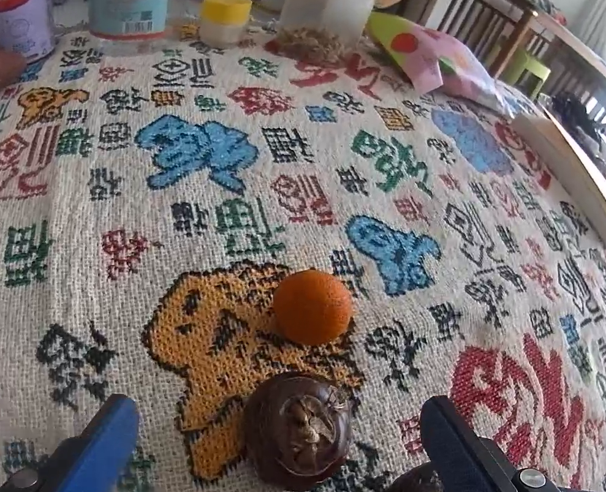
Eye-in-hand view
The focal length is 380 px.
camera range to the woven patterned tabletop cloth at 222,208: 19.3 centimeters.
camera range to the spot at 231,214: 19.2 centimeters.
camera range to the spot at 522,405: 17.2 centimeters.
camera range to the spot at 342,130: 27.5 centimeters.
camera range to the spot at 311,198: 21.7 centimeters.
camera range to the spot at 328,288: 14.6 centimeters.
